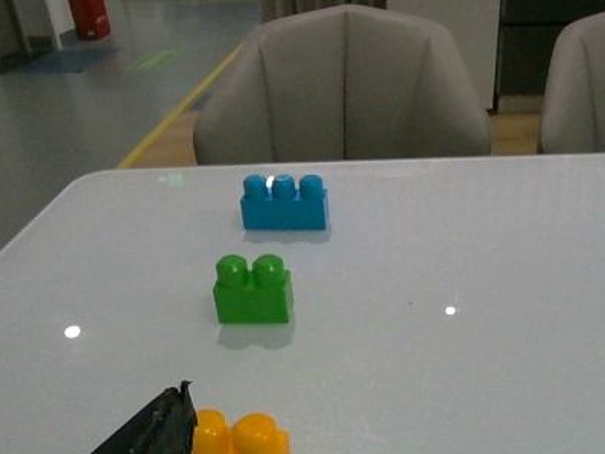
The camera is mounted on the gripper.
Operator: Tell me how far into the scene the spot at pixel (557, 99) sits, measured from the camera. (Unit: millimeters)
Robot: 928mm
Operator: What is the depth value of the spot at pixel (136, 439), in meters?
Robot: 0.086m
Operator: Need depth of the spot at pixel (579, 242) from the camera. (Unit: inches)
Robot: 25.1in
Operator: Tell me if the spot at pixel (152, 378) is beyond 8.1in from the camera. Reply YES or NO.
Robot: YES
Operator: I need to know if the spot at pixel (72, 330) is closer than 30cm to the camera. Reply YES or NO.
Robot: NO
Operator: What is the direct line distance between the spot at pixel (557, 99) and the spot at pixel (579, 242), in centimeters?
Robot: 37.7cm
